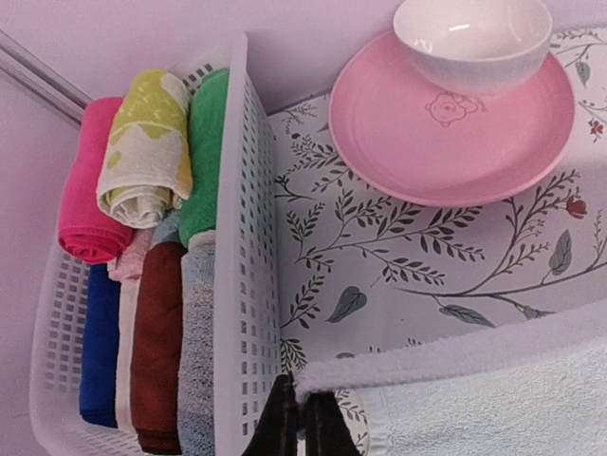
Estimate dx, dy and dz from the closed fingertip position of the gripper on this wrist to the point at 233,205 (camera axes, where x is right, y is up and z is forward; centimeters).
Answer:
(-3.2, 6.0, 5.7)

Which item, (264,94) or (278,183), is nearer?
(278,183)

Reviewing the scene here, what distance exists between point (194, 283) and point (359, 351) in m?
0.11

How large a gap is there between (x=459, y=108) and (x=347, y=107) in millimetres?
93

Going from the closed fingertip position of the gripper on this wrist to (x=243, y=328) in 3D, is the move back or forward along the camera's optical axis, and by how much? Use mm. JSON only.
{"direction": "forward", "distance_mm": 42}

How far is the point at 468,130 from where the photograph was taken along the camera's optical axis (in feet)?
0.71

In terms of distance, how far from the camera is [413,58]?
196 mm

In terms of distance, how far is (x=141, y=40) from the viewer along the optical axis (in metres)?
0.26

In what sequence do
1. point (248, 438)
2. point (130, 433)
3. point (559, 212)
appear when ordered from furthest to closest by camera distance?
1. point (130, 433)
2. point (559, 212)
3. point (248, 438)

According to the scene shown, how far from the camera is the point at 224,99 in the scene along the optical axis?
23.7cm

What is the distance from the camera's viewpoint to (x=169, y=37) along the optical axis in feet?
0.84

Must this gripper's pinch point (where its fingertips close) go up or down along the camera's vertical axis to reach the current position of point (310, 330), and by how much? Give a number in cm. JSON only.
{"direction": "down", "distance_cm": 2.4}

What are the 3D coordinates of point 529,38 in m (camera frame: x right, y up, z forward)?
(0.164, 0.132, 0.165)

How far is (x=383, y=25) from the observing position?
251mm

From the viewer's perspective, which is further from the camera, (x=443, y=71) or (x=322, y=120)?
(x=322, y=120)

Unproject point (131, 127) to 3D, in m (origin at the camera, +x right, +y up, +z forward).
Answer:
(-0.125, 0.071, 0.211)

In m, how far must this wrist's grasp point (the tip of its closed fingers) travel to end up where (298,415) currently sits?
0.02

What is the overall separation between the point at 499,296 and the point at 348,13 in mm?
253

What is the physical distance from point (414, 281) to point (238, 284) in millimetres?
120

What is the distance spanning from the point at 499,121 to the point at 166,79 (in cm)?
27.3

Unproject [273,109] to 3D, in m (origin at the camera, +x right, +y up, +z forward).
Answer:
(-0.030, 0.127, 0.347)

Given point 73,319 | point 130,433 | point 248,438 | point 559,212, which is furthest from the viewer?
point 73,319

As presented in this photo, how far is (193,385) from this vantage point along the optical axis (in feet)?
0.49

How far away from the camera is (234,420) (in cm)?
11.0

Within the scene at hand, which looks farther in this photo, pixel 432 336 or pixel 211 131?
pixel 211 131

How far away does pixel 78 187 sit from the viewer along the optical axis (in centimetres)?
22.4

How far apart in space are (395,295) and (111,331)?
233 millimetres
